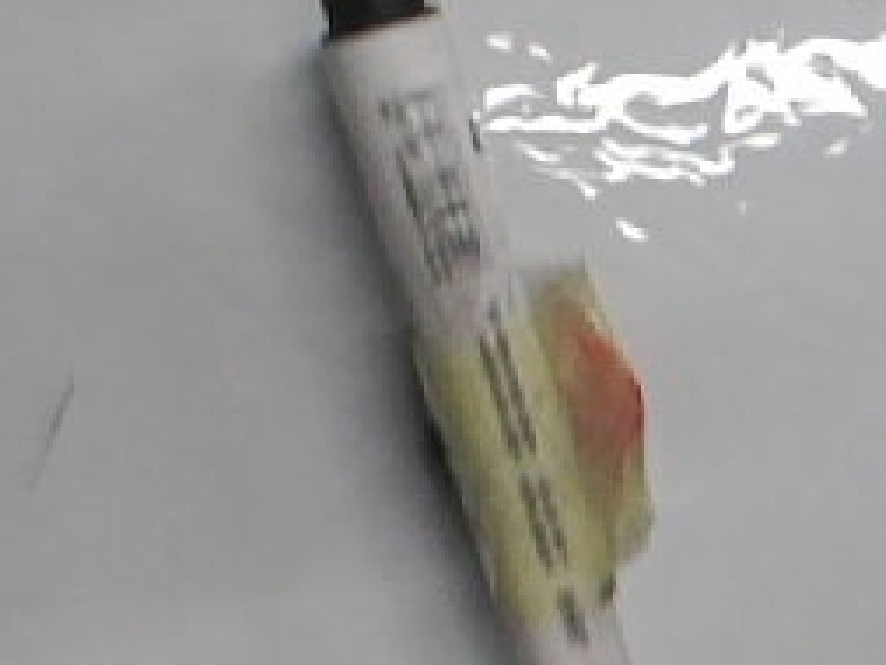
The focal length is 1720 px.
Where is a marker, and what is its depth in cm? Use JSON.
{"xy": [530, 386], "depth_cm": 22.2}
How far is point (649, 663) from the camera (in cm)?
26.4
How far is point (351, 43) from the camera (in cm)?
20.7
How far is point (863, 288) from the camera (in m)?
0.255
